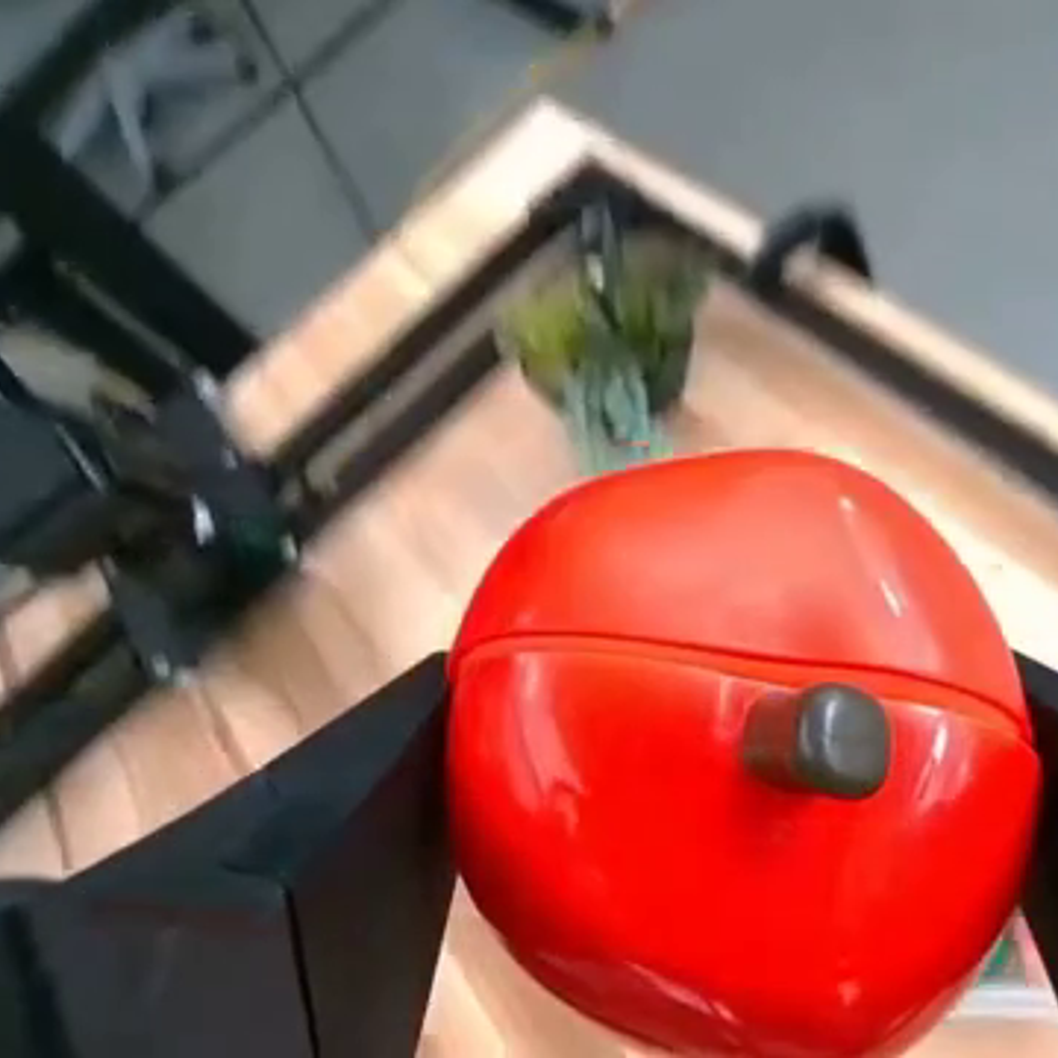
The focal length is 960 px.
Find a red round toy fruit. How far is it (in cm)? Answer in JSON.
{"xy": [747, 762], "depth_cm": 7.4}
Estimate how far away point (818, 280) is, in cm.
56.3
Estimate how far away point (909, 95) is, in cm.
184.3
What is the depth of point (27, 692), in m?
0.63
